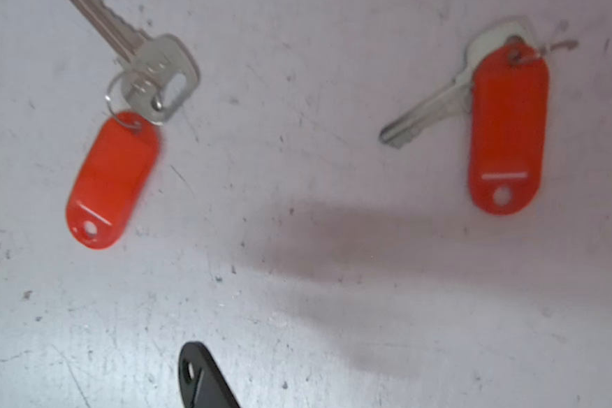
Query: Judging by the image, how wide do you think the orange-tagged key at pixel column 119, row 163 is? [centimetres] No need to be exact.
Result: 2
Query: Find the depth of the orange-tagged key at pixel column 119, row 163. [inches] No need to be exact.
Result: 7
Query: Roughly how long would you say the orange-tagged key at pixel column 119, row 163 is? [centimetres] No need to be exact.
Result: 5
